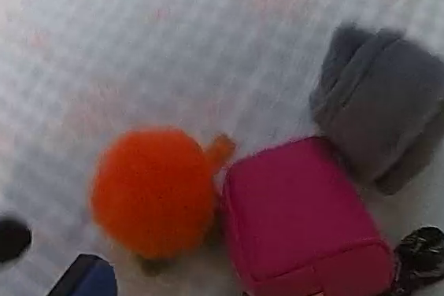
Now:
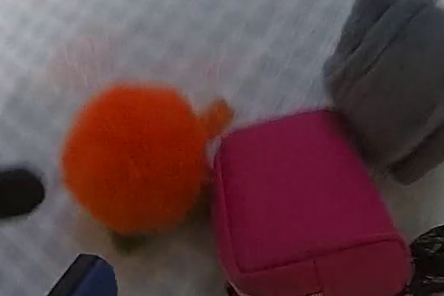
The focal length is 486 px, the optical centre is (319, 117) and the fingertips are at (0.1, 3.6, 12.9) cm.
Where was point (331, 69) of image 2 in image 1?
[315, 103]
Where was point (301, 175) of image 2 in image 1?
[297, 196]
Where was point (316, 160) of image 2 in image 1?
[309, 181]
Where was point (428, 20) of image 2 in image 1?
[393, 55]
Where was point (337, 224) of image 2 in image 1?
[329, 235]
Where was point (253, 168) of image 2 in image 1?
[256, 192]
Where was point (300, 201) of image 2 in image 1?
[298, 218]
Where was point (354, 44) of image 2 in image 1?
[333, 81]
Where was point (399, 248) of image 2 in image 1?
[383, 249]
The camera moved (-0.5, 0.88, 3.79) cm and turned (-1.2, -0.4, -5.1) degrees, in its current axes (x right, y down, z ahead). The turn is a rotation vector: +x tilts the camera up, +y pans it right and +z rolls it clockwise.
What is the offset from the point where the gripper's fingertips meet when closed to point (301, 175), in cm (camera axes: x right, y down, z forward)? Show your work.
Same point in image 1: (297, 196)
Lens distortion: small
Corrected for the turn = (297, 196) rotated by (1.2, 0.4, 5.1) degrees = (294, 183)
Disparity in y = 183 - 175 = 8 px, too small to triangulate
Estimated depth ~ 20.5 cm
Right of the camera = (x - centre x) * depth / focal length = (301 - 319) * 20.5 / 486 = -0.8 cm
Down from the camera = (y - centre y) * depth / focal length = (175 - 117) * 20.5 / 486 = 2.4 cm
Offset = (right, down, depth) - fingertips = (-0.8, 2.4, 20.5) - (0.1, 3.6, 12.9) = (-0.9, -1.2, 7.6) cm
Between the fingers? no
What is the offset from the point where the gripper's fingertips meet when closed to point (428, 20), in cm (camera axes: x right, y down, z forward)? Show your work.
Same point in image 1: (393, 55)
Lens distortion: small
Corrected for the turn = (393, 55) rotated by (1.2, 0.4, 5.1) degrees = (402, 52)
Disparity in y = 52 - 20 = 32 px
Pixels from centre = 52 - 117 = -65 px
Depth = (focal length * move down - pixels from centre * move ahead) / disparity = (486 * 0.88 - (-65) * 3.79) / 32 = (427.68 - (-246.35)) / 32 = 674.03 / 32 = 21.1 cm
Right of the camera ~ 4.9 cm
Down from the camera ~ -4.4 cm
Offset = (right, down, depth) - fingertips = (4.9, -4.4, 21.1) - (0.1, 3.6, 12.9) = (4.8, -8.0, 8.2) cm
Between the fingers? no
